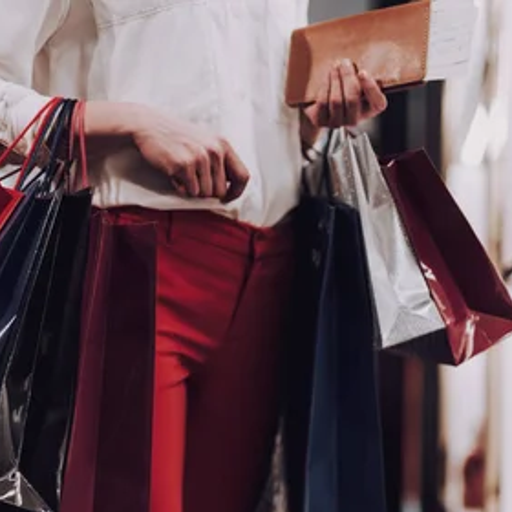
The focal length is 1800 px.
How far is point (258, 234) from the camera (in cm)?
215.6
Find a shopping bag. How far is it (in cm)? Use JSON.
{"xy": [96, 509], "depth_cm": 201.4}
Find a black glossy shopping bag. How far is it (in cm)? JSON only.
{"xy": [328, 436], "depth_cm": 220.6}
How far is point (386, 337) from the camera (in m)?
2.170
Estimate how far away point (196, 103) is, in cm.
210.7
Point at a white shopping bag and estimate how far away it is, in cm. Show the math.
Position in the image: (379, 238)
Edge pixels: (337, 130), (417, 337)
Apparent size = √((417 − 337)² + (337 − 130)²) = 222 px
True size ≈ 27.2 cm
Depth = focal length × true size ÷ apparent size = 1800 × 27.2 ÷ 222 = 220.5 cm
